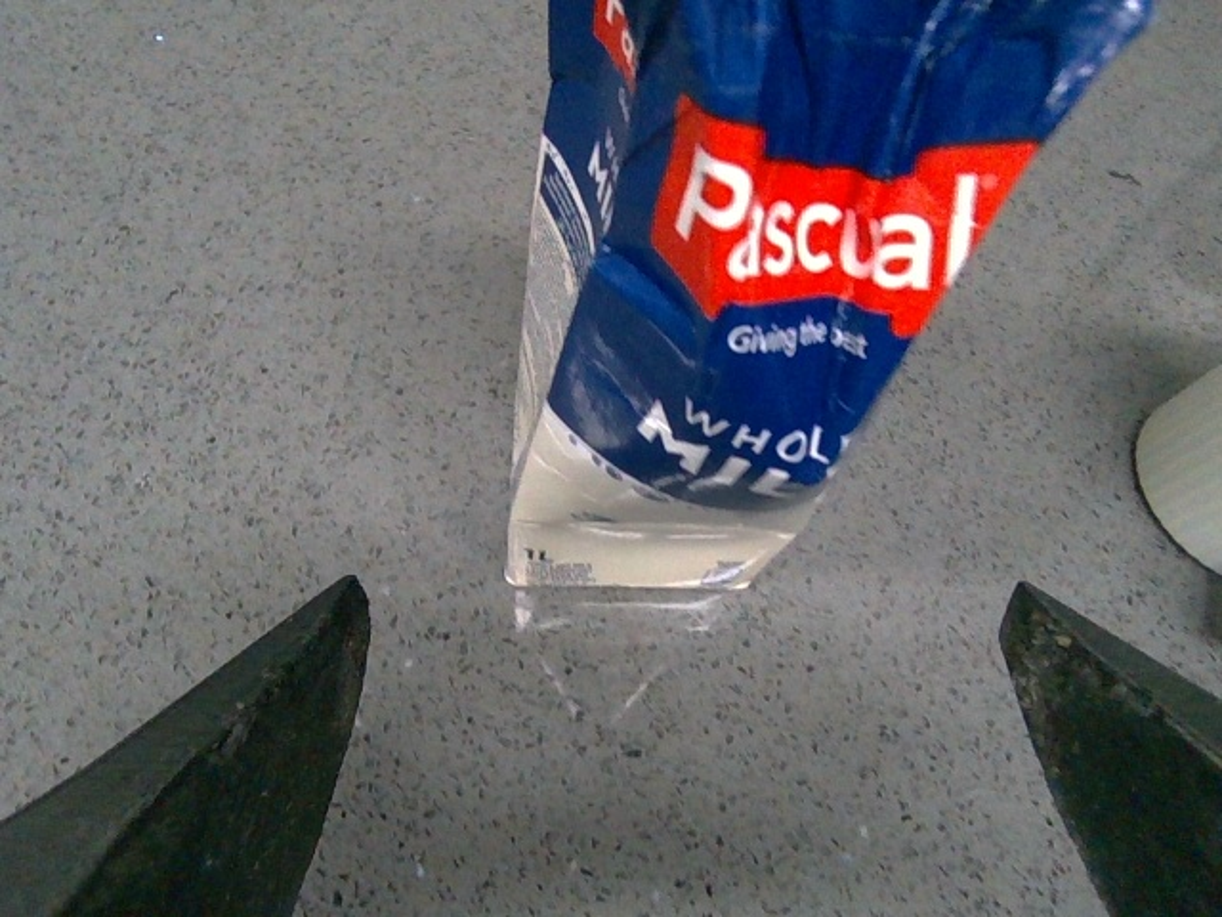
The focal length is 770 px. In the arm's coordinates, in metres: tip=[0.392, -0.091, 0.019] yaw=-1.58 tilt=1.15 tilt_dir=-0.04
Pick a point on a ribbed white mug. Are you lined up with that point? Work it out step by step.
Ribbed white mug: at (1180, 434)
Where the gripper would land, going straight down: (605, 810)
Offset right in the image ≈ 0.188 m
Offset up in the image ≈ 0.114 m
Image right, in the arm's axes = (cos(yaw), sin(yaw)) = (cos(-1.58), sin(-1.58)) = (-0.009, -1.000)
Image up, in the arm's axes = (-sin(yaw), cos(yaw)) = (1.000, -0.009)
Move = offset right × image right + offset up × image up = 0.188 × (-0.009, -1.000) + 0.114 × (1.000, -0.009) = (0.112, -0.189) m
New position = tip + move = (0.392, -0.091) + (0.112, -0.189) = (0.504, -0.280) m
Length of the move = √(0.112² + (-0.189)²) = 0.220 m
Lined up (within 0.02 m)? 0.220 ≥ 0.02, so no
